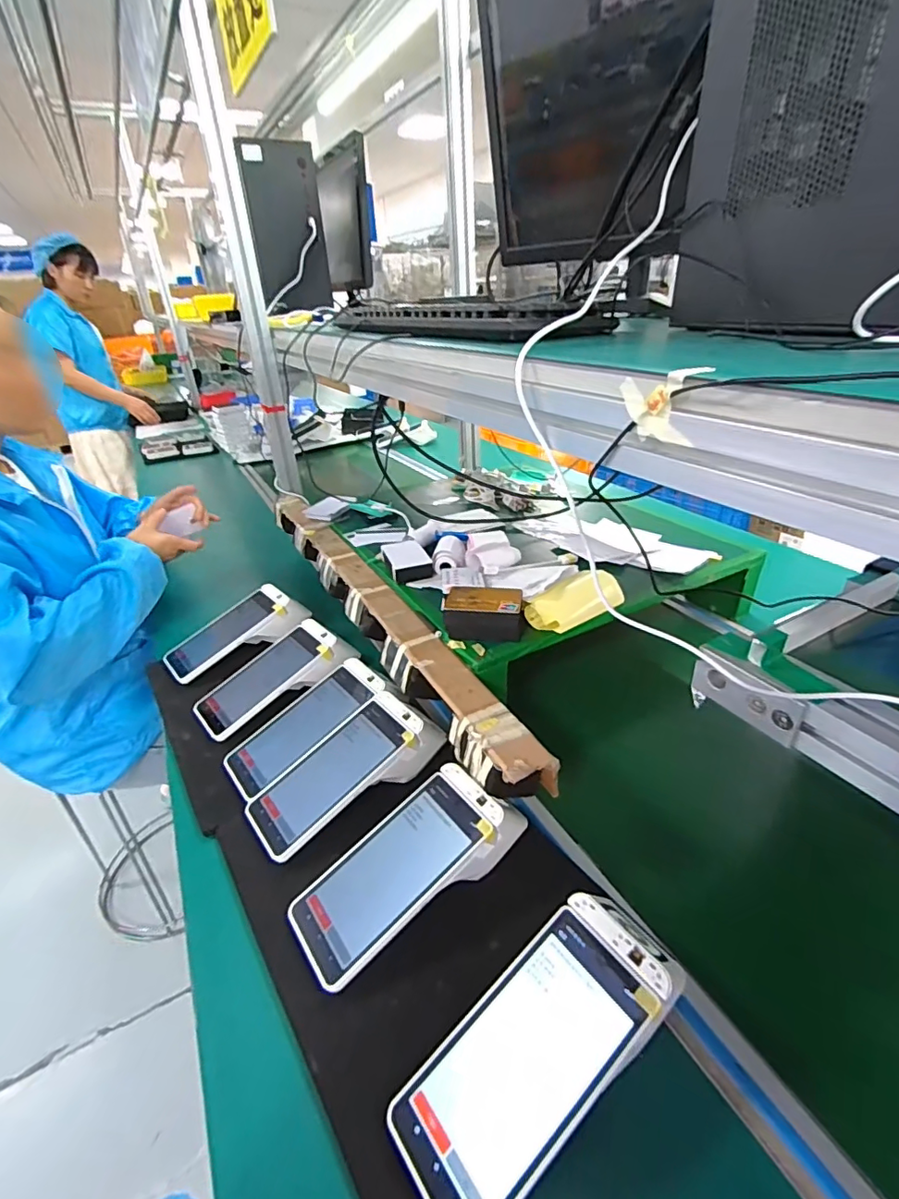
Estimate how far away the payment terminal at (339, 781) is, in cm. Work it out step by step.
Edge pixels: (265, 852), (424, 717)
Real span ≈ 21.9 cm
Apparent span = √((424 - 265)² + (852 - 717)²) = 209 px
Focal length ≈ 530 px
Depth = focal length × real span / apparent span = 530 × 21.9 / 209 = 55.5 cm
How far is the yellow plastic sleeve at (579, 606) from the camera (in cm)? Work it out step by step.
Edge pixels: (527, 622), (618, 581)
Real span ≈ 12.2 cm
Apparent span = √((618 - 527)² + (622 - 581)²) = 100 px
Depth = focal length × real span / apparent span = 530 × 12.2 / 100 = 64.7 cm
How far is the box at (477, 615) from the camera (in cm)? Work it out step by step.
Edge pixels: (441, 614), (523, 614)
Real span ≈ 9.6 cm
Apparent span = 523 - 441 = 82 px
Depth = focal length × real span / apparent span = 530 × 9.6 / 82 = 62.0 cm
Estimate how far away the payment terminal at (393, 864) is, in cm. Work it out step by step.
Edge pixels: (318, 983), (513, 807)
Real span ≈ 23.0 cm
Apparent span = √((513 - 318)² + (983 - 807)²) = 263 px
Depth = focal length × real span / apparent span = 530 × 23.0 / 263 = 46.3 cm
